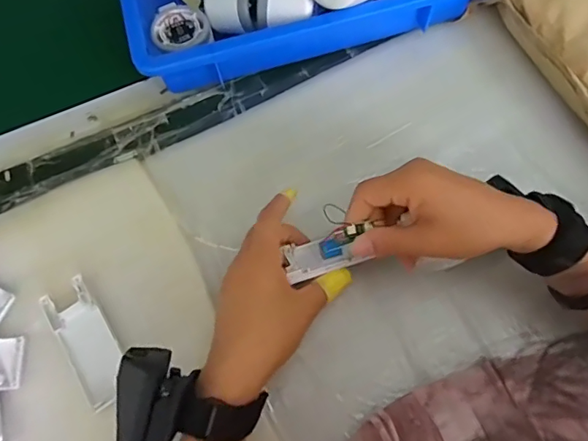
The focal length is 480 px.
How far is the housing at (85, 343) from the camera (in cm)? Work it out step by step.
Edges: (46, 295), (104, 409)
Real size ≈ 10.5 cm
Size in the image = √((104 - 46)² + (409 - 295)²) = 128 px
Depth = focal length · real size / size in the image = 480 · 10.5 / 128 = 39.4 cm
